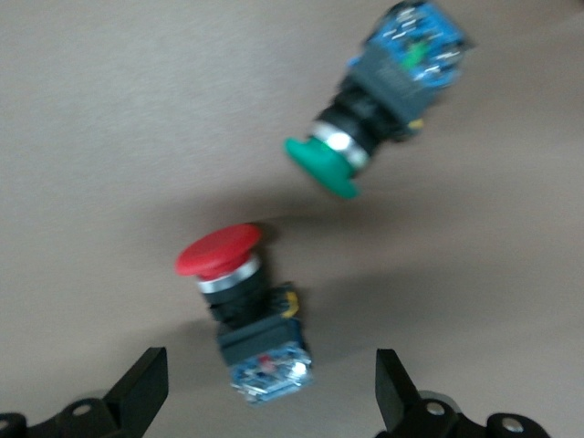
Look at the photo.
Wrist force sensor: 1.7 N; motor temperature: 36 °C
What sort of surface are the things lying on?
A plain, pale greyish surface
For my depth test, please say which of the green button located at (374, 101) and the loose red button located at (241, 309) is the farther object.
the loose red button
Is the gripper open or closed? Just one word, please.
Open
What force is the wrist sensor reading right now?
1.7 N
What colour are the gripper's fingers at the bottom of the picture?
The gripper's fingers are black.
